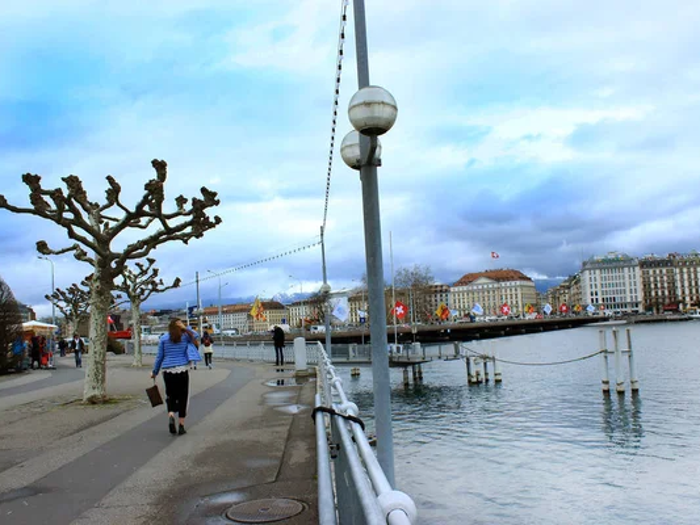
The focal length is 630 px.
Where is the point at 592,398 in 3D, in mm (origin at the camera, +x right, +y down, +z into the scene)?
(9937, 5557, 25777)

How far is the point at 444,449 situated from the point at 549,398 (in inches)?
430

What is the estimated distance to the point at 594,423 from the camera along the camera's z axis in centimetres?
2002

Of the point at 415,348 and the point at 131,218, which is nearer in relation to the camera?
the point at 131,218

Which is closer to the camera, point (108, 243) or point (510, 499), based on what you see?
point (510, 499)

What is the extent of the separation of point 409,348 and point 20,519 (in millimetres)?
29503

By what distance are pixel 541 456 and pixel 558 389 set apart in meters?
14.6

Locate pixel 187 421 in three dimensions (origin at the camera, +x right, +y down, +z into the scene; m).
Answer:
(-2.98, 2.93, 11.64)

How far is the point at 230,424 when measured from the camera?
11205 mm

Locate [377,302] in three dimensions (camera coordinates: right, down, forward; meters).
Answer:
(0.26, 0.38, 5.94)

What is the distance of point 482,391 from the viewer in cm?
3012

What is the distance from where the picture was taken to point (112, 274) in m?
14.8

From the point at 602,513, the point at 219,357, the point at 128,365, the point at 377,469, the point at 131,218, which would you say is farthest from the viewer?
the point at 219,357

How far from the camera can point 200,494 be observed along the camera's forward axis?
655 centimetres

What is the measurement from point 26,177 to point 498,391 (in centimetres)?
2263

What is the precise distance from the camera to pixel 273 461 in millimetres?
8027

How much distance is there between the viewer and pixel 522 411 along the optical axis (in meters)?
22.7

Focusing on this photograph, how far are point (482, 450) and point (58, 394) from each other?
448 inches

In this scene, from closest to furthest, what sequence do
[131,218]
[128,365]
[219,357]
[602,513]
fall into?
[602,513] → [131,218] → [128,365] → [219,357]

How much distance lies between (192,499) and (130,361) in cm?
3363

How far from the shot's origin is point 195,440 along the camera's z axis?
9661mm

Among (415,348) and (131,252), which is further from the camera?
(415,348)

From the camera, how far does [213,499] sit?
249 inches
